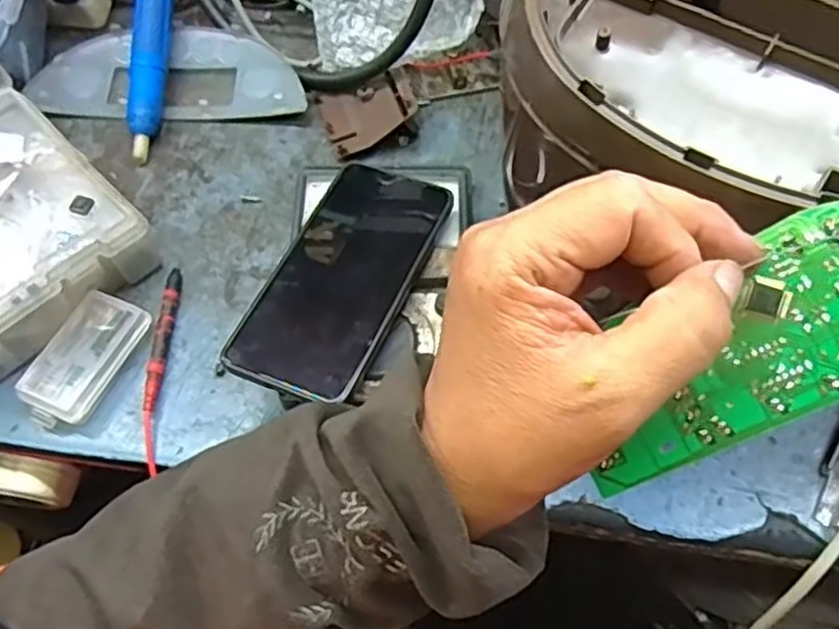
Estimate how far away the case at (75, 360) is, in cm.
45.3
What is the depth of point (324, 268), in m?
0.42
